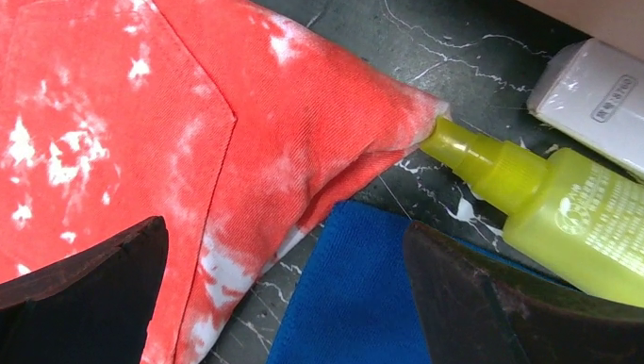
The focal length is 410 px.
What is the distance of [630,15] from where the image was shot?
0.107 m

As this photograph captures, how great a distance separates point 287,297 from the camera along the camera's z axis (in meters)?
0.204

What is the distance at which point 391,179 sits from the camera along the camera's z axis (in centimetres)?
18.4

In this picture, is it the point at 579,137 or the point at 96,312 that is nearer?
the point at 96,312

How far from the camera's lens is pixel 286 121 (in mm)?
158

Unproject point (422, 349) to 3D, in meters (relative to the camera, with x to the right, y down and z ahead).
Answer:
(0.042, 0.071, 0.175)

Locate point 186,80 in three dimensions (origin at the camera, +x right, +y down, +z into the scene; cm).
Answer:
(-6.0, -4.5, 17.5)

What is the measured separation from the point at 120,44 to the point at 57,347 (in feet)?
0.483

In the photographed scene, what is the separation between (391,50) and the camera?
0.581 ft

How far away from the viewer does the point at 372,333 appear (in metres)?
0.180

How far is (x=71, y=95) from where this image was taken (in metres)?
0.191

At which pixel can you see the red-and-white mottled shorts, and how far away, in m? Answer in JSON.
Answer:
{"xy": [87, 138], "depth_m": 0.195}

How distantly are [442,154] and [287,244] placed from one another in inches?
3.27

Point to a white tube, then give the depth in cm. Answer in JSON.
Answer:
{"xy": [624, 109], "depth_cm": 12.9}

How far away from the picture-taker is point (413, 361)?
177 millimetres

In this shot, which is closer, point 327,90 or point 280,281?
point 327,90

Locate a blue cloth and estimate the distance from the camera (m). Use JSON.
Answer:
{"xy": [351, 326], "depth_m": 0.182}

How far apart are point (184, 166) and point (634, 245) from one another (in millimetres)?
168

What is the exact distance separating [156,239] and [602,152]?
147mm

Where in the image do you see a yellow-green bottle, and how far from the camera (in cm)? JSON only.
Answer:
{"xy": [596, 232], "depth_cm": 13.6}

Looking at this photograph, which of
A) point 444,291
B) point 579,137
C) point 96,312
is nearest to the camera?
point 96,312
